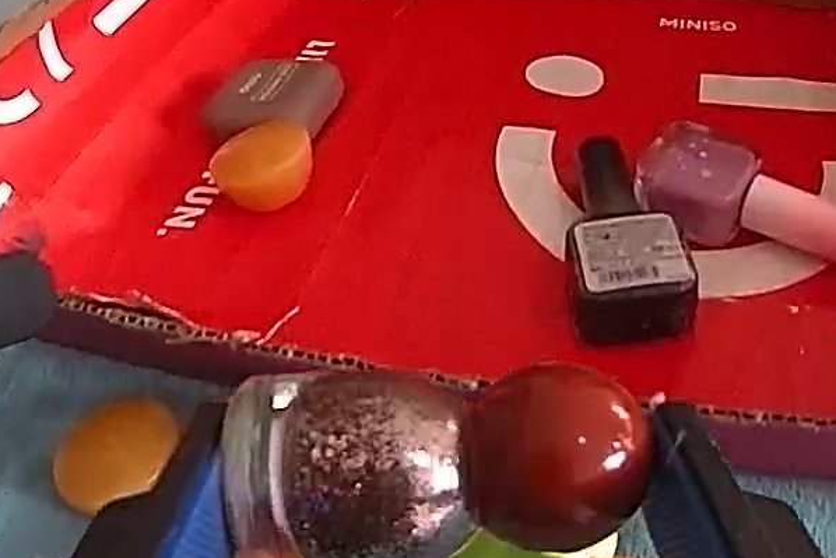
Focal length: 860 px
Would it be false to say the dark red ball cap at column 561, row 453 is to the right of the pink nail polish bottle at column 708, row 182 from the camera's view? yes
If the pink nail polish bottle at column 708, row 182 should be pushed toward the dark red ball cap at column 561, row 453, do the fingers go on its left or right side in the camera image? right
If you rotated this photo by 180 degrees, would the dark red ball cap at column 561, row 453 be the lower of the two, compared with the pink nail polish bottle at column 708, row 182? no
